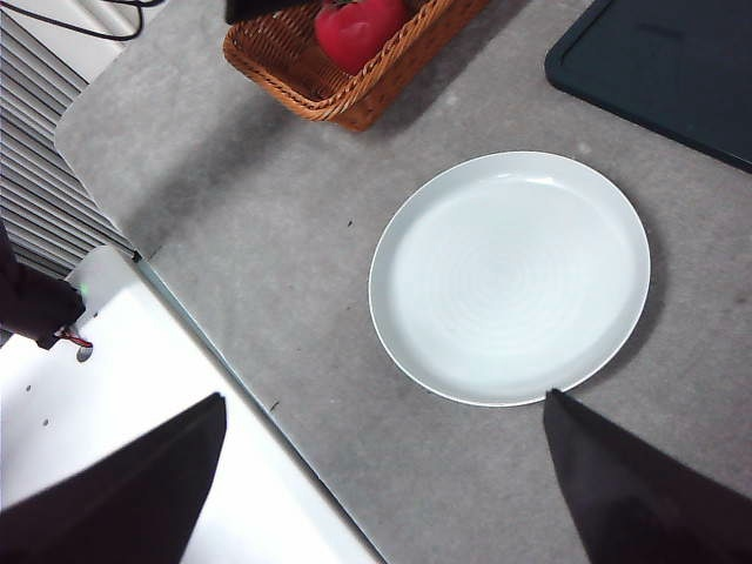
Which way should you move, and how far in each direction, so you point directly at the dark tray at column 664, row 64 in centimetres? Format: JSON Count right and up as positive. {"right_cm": 20, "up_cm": 8}
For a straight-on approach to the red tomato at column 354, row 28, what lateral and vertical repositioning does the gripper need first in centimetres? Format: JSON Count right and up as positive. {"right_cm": -3, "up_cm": 11}
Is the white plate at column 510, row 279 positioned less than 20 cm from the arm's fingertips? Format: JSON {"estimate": false}
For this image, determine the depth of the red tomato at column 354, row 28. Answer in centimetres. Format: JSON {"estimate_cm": 44}
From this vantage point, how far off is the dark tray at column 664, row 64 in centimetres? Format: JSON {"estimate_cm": 38}
